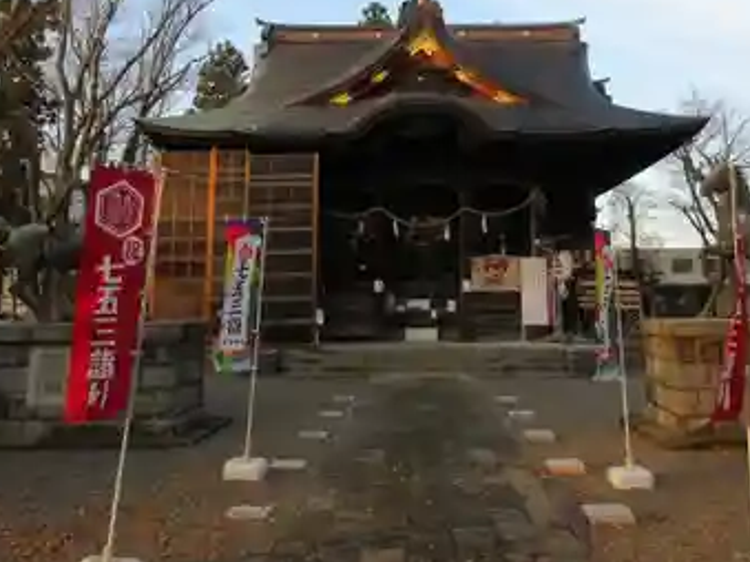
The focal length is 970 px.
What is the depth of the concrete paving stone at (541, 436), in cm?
1001.6
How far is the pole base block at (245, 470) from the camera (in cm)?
784.2
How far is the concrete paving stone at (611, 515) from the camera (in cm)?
650.8
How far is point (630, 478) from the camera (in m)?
7.453
